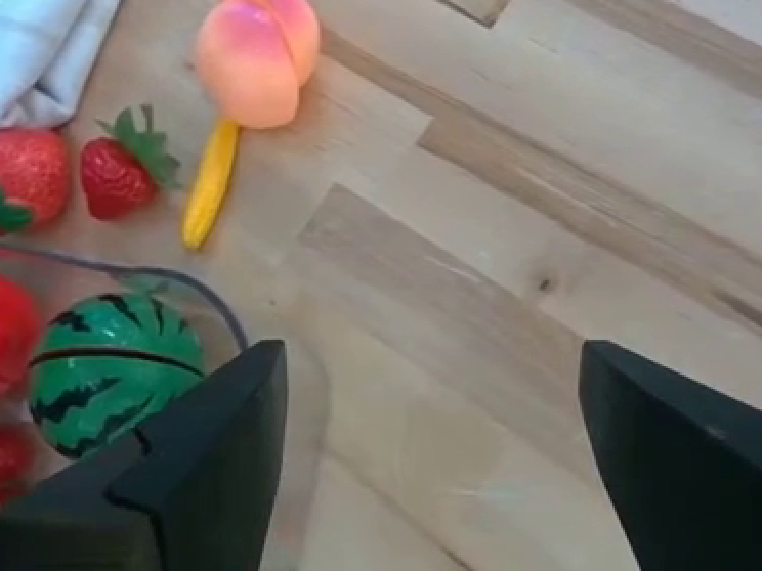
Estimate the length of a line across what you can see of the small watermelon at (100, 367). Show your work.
Actual size ≈ 5.6 cm
Edges: (32, 409), (182, 318)
Size in pixels = √((182 - 32)² + (409 - 318)²) = 175 px
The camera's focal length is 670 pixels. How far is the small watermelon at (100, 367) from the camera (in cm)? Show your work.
Distance = focal length × actual size / size in pixels = 670 × 5.6 / 175 = 21.4 cm
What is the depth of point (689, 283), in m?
0.245
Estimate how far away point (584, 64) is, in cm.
26.5
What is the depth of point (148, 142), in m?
0.274
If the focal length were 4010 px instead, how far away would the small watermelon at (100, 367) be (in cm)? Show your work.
Distance = focal length × actual size / size in pixels = 4010 × 5.6 / 175 = 128.3 cm
